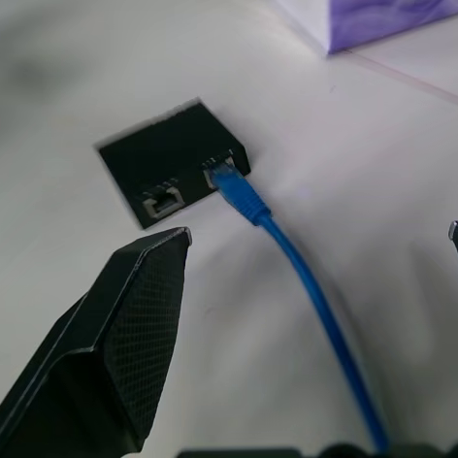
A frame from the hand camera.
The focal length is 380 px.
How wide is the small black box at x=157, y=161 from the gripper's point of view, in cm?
5.1 cm
